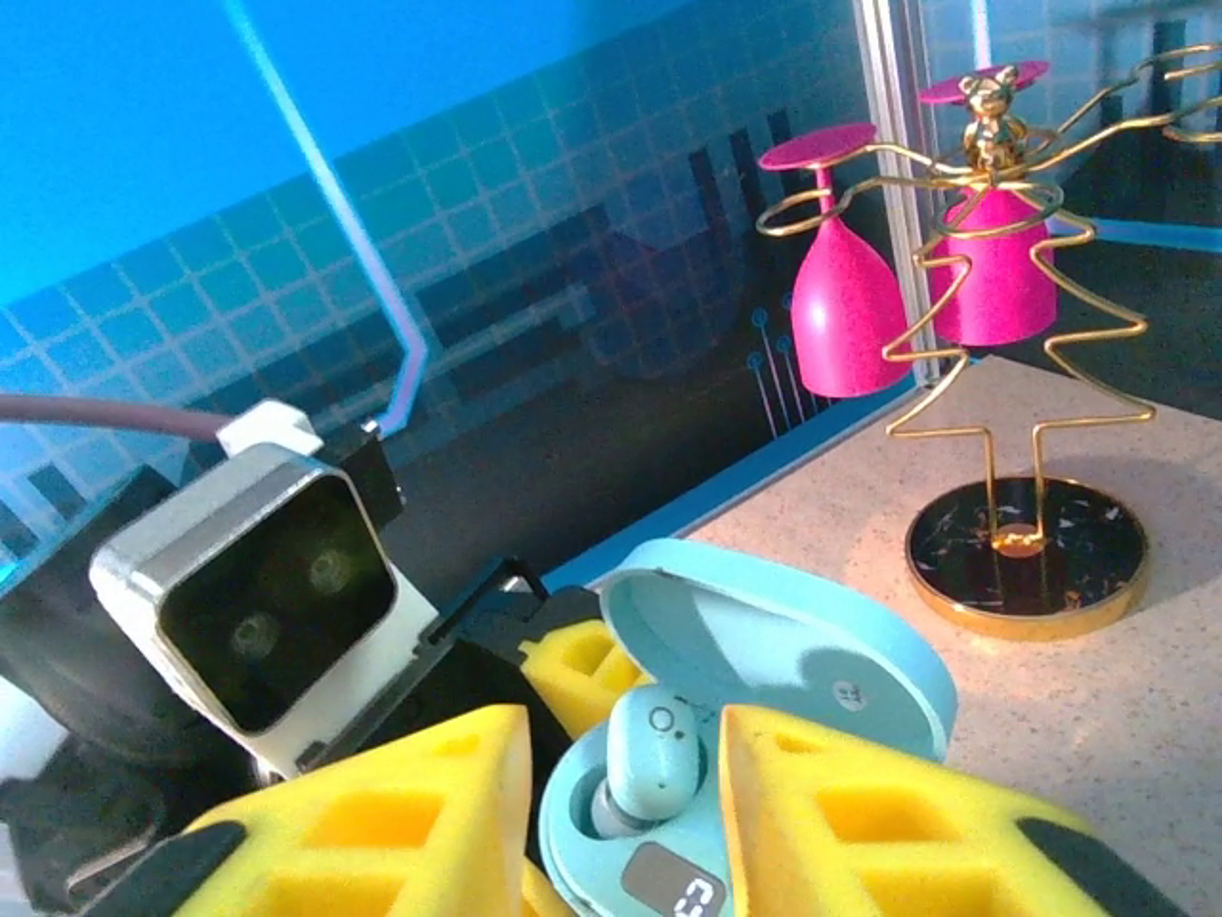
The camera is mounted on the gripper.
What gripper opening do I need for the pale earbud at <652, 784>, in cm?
1.5 centimetres

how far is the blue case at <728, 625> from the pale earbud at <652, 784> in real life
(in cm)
2.8 centimetres

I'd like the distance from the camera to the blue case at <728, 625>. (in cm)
12.3 centimetres

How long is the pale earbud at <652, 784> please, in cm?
2.4 centimetres

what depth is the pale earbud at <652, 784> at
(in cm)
11.7 centimetres

